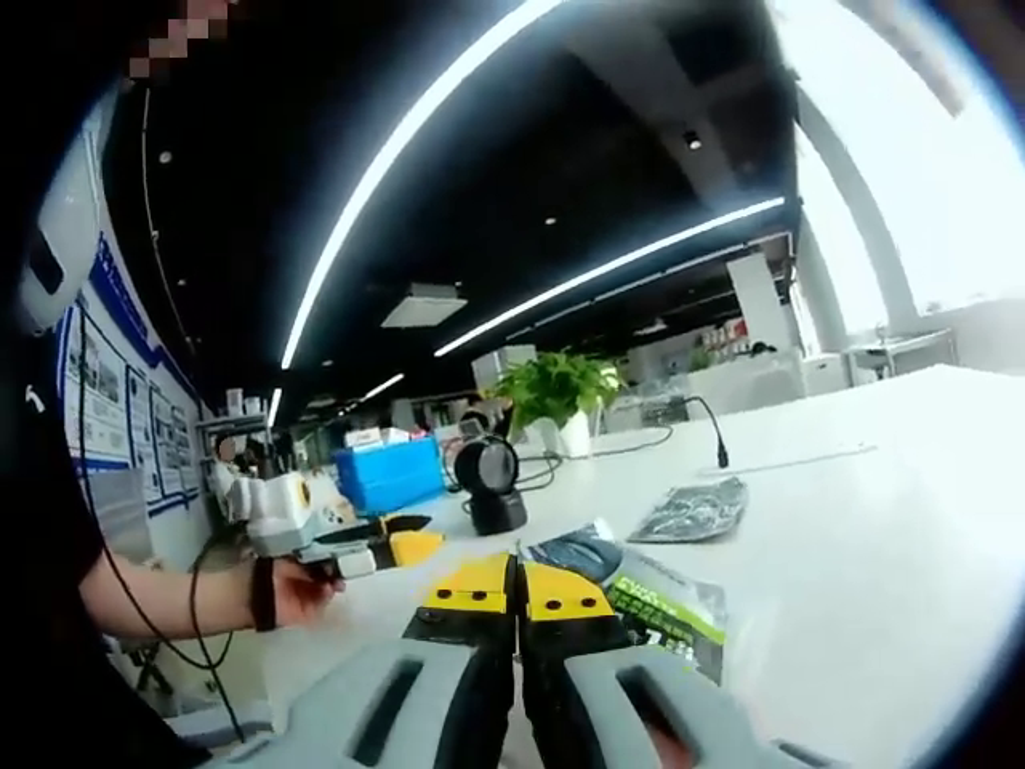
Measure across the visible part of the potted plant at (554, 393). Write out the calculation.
Real span: about 25.8 cm
Opposite edges: (507, 371), (589, 410)
Apparent span = sqrt((589 - 507)^2 + (410 - 371)^2) = 91 px
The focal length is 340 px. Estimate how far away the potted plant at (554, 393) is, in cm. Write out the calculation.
Distance = focal length * real span / apparent span = 340 * 25.8 / 91 = 96.4 cm
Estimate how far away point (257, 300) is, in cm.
279.5
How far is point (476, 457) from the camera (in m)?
0.46
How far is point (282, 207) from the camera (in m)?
1.81
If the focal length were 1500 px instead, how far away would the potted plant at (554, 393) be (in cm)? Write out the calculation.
Distance = focal length * real span / apparent span = 1500 * 25.8 / 91 = 425.3 cm
